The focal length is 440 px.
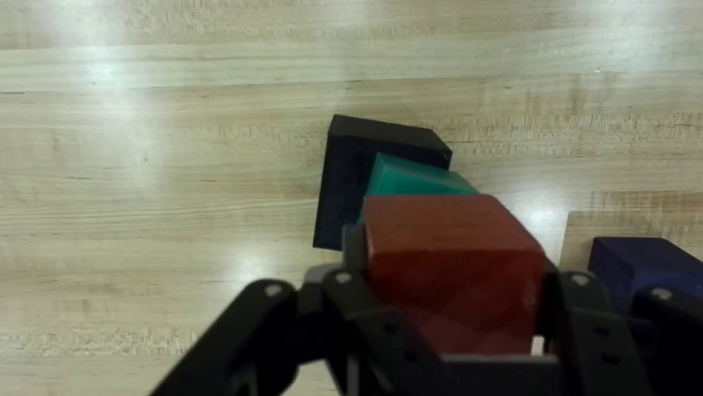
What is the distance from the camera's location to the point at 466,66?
28.1cm

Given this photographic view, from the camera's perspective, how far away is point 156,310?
1.143 ft

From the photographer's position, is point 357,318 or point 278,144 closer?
point 357,318

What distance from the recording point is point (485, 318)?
132mm

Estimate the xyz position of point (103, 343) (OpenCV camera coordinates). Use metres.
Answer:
(-0.201, 0.118, 0.360)

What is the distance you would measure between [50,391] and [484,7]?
451mm

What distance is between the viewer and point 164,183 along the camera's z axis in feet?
1.032

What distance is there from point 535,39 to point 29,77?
0.326 meters

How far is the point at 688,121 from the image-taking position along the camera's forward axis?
0.287 meters

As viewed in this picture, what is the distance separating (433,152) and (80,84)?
0.235 m

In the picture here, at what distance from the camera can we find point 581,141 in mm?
294

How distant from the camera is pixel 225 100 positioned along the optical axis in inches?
11.58

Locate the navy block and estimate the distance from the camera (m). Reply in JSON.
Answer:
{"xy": [653, 262], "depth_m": 0.276}

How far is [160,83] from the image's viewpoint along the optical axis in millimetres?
292

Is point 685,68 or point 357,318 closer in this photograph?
point 357,318

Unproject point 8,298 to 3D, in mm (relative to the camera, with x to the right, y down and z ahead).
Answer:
(-270, 79, 349)

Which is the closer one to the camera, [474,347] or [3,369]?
[474,347]

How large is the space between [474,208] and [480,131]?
0.154 meters

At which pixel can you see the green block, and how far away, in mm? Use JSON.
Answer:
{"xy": [421, 180], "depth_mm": 191}

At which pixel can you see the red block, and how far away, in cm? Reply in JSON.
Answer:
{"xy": [454, 272], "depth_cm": 12.8}
